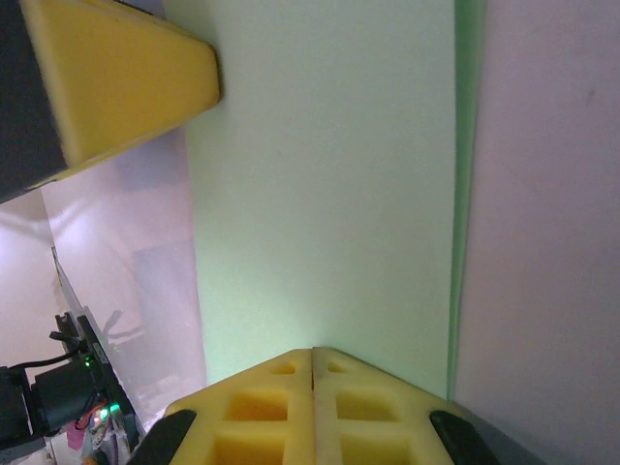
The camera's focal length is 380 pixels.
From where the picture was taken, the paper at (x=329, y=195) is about 8.0 centimetres away.
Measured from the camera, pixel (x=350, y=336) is 8.5 centimetres away.
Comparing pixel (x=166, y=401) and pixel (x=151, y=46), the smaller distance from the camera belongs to pixel (x=151, y=46).
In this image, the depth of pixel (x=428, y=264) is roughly 6.5 centimetres.
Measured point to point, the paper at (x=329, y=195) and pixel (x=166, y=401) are 22.7 centimetres apart.
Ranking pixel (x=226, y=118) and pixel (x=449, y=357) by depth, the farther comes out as pixel (x=226, y=118).
